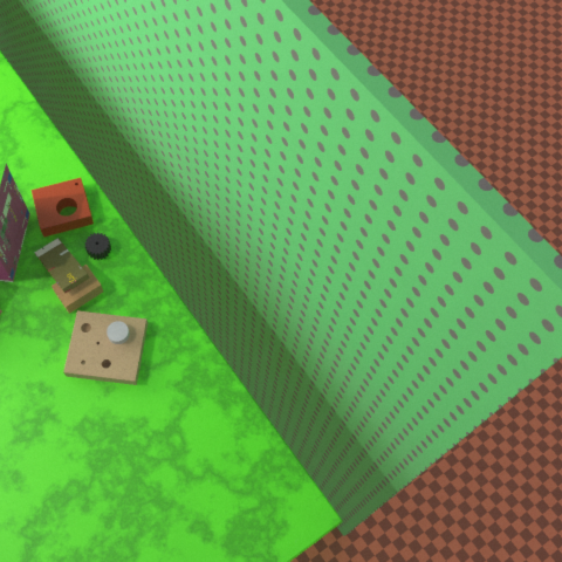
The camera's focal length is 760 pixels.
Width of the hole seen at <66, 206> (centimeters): 3 cm
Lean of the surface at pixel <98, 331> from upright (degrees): 90°
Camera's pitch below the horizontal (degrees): 65°
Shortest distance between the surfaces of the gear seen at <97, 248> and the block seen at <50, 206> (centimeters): 3 cm
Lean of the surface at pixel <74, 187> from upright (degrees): 89°
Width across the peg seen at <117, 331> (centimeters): 3 cm
